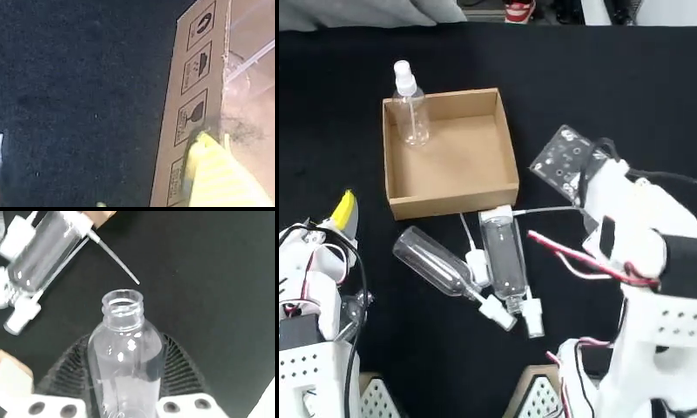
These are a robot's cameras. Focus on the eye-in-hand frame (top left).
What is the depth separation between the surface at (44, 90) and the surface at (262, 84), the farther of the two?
~2.4 inches
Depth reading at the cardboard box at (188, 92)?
~9.3 inches
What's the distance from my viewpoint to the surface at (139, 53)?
~10.6 inches
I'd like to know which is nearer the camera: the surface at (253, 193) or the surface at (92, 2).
The surface at (253, 193)
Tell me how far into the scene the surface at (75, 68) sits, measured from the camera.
~9.4 inches
